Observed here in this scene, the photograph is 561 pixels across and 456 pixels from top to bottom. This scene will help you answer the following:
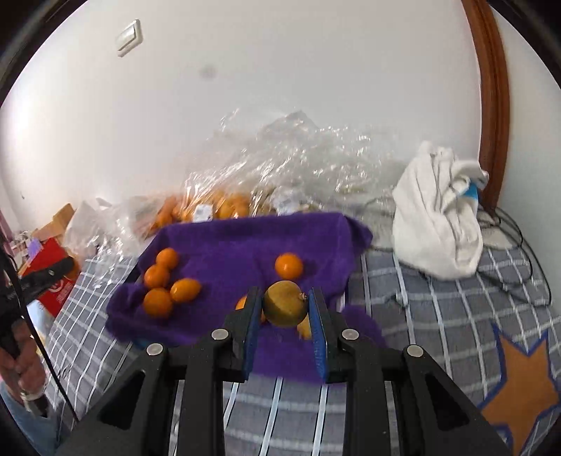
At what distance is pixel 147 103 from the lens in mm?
371

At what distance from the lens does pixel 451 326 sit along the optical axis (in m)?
0.164

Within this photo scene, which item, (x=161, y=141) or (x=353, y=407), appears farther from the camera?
(x=161, y=141)

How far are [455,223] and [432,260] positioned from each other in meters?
0.059

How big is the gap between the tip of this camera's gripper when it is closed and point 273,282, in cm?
13.8

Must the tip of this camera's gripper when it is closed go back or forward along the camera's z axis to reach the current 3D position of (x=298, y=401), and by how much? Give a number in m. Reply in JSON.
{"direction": "forward", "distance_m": 0.023}

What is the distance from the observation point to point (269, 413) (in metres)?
0.147

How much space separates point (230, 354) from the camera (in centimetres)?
7.1

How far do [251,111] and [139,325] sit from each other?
415mm

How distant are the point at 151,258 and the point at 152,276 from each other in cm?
6.6

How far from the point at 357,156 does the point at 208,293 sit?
32.1cm

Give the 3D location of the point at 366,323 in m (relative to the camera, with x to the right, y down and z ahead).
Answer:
(0.071, 0.073, 0.167)

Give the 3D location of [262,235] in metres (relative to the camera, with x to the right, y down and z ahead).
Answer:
(-0.034, -0.005, 0.331)

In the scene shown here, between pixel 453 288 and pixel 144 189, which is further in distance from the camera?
pixel 144 189

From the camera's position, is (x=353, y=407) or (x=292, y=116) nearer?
(x=353, y=407)

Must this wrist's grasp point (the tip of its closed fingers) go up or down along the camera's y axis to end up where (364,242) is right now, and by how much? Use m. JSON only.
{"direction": "up", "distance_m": 0.031}

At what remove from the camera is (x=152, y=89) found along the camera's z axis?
0.347 metres

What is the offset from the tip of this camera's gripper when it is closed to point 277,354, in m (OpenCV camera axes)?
(-0.007, 0.059, 0.033)

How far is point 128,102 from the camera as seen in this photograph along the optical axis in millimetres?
366

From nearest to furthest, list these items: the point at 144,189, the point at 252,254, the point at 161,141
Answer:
the point at 252,254
the point at 161,141
the point at 144,189

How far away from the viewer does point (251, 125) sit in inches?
15.47

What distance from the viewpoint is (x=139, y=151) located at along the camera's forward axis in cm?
45.4

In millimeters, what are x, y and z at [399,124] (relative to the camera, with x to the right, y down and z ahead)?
(230, -228, 346)

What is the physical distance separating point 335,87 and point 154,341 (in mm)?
493

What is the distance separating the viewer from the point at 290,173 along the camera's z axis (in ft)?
1.236

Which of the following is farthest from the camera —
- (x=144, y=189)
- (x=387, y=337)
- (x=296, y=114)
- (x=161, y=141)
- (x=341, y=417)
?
(x=144, y=189)

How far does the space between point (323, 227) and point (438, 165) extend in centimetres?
18.9
